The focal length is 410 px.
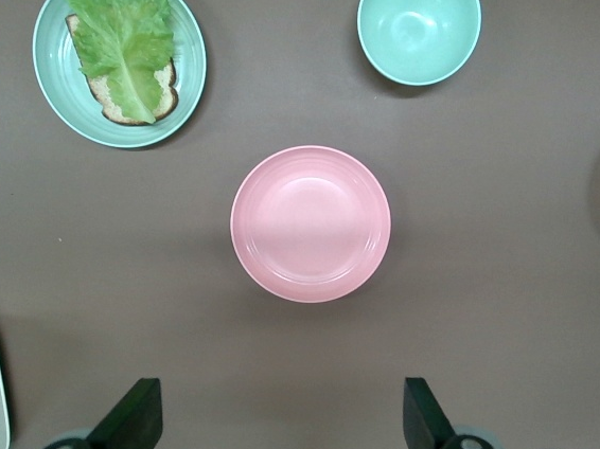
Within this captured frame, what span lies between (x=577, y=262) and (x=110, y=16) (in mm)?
645

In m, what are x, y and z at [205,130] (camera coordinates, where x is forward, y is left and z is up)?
(0.513, 0.117, 0.116)

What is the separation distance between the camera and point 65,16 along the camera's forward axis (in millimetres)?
480

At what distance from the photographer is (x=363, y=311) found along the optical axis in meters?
0.549

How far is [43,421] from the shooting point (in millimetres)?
582

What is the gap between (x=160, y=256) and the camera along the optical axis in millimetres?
540

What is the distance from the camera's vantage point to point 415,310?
0.547 metres

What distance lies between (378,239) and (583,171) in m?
0.277

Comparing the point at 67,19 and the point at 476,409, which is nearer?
the point at 67,19

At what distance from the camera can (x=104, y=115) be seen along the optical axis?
0.498m

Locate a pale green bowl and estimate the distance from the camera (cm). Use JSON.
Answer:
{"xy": [418, 23], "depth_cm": 47.7}

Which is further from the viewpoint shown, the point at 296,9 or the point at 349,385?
the point at 349,385

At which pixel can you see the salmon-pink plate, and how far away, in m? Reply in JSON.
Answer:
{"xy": [311, 222], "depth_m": 0.529}

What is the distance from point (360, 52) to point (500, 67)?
17.1cm

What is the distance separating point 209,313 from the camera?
0.552m

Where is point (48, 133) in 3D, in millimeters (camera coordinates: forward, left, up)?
(516, 312, 112)

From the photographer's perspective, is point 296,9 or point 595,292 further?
point 595,292

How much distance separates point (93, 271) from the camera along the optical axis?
544 millimetres

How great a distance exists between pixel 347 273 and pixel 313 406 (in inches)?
7.94
